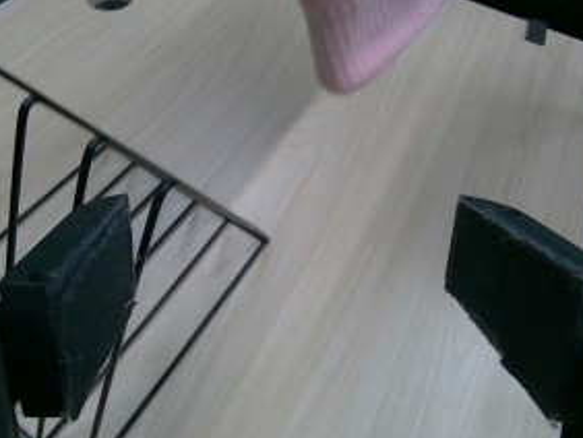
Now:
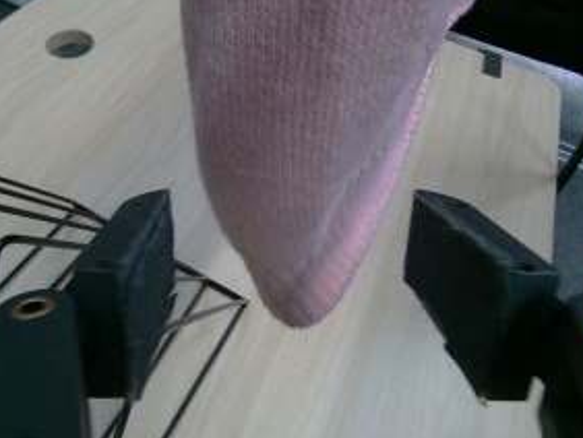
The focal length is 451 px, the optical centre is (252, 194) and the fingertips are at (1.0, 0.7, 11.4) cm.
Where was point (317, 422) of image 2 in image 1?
[331, 356]
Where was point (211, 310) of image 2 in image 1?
[232, 246]
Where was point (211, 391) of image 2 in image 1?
[226, 320]
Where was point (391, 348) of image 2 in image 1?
[413, 293]
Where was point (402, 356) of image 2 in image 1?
[423, 302]
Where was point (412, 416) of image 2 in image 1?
[429, 360]
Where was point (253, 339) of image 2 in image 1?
[271, 275]
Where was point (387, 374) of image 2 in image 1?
[406, 318]
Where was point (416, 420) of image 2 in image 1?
[433, 364]
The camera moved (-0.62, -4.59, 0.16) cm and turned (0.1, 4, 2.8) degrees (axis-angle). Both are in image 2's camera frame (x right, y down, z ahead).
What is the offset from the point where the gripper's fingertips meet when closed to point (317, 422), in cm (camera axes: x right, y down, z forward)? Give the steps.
Same point in image 1: (331, 356)
Lens distortion: small
Without the rotation = (331, 356) rotated by (-0.1, -4, -2.8) degrees = (307, 352)
Shift in y = 352 - 422 = -70 px
Pixels from centre = 352 - 194 = 158 px
Depth = (focal length × move down - pixels from centre × move ahead) / shift = (451 × (-4.59) - 158 × 0.16) / (-70) = (-2070.09 - 25.28) / (-70) = -2095.37 / (-70) = 29.9 cm
Right of the camera = (x - centre x) × depth / focal length = (317 - 252) × 29.9 / 451 = 4.3 cm
Down from the camera = (y - centre y) × depth / focal length = (422 - 194) × 29.9 / 451 = 15.1 cm
From the fingertips = (right, down, depth) - fingertips = (4.3, 15.1, 29.9) - (1.0, 0.7, 11.4) = (3.3, 14.4, 18.5) cm
Between the fingers? no
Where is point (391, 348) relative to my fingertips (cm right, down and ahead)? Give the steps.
Same point in image 1: (413, 293)
Lens distortion: small
Without the rotation = (413, 293) rotated by (-0.1, -4, -2.8) degrees = (383, 285)
Shift in y = 285 - 348 = -63 px
Pixels from centre = 285 - 194 = 91 px
Depth = (focal length × move down - pixels from centre × move ahead) / shift = (451 × (-4.59) - 91 × 0.16) / (-63) = (-2070.09 - 14.56) / (-63) = -2084.65 / (-63) = 33.1 cm
Right of the camera = (x - centre x) × depth / focal length = (391 - 252) × 33.1 / 451 = 10.2 cm
Down from the camera = (y - centre y) × depth / focal length = (348 - 194) × 33.1 / 451 = 11.3 cm
From the fingertips = (right, down, depth) - fingertips = (10.2, 11.3, 33.1) - (1.0, 0.7, 11.4) = (9.2, 10.6, 21.7) cm
Between the fingers? no
